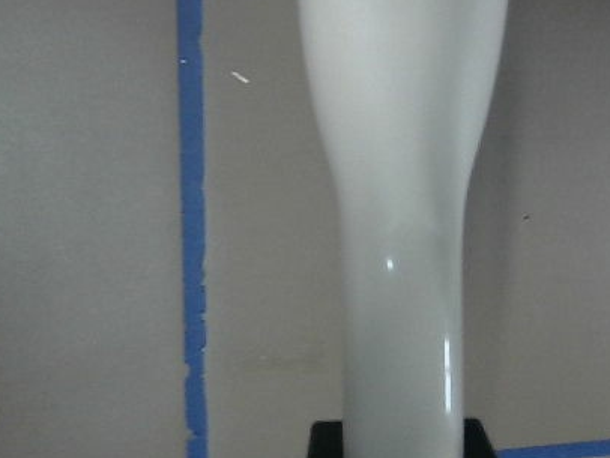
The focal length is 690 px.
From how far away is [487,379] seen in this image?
0.34 m

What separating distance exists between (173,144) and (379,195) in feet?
0.59

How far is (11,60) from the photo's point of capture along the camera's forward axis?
0.27 m

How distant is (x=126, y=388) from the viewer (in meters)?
0.32

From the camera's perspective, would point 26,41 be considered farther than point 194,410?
No

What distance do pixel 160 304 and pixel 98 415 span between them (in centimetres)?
6.0

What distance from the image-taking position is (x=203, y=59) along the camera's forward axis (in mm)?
279

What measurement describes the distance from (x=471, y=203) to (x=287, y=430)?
139mm

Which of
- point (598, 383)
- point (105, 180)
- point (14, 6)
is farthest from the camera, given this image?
point (598, 383)

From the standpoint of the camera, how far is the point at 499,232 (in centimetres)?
32.0

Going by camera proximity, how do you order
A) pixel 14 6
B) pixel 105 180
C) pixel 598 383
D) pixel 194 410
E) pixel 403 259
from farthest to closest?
pixel 598 383 > pixel 194 410 > pixel 105 180 > pixel 14 6 > pixel 403 259

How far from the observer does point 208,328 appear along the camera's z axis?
1.032 feet

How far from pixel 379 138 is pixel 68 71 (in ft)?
0.63

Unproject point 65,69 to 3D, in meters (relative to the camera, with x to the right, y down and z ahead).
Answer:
(-0.092, -0.062, 0.273)

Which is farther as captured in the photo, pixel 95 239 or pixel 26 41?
pixel 95 239

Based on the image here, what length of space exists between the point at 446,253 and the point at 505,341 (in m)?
0.23

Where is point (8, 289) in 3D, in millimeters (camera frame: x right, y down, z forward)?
(-123, 25, 297)

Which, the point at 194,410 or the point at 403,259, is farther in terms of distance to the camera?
the point at 194,410

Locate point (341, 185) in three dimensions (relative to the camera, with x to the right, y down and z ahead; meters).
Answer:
(0.007, -0.008, 0.127)

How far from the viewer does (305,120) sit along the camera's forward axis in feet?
0.96

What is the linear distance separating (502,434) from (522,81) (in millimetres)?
180

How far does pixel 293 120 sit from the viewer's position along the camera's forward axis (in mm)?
291

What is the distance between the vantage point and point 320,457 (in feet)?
0.46
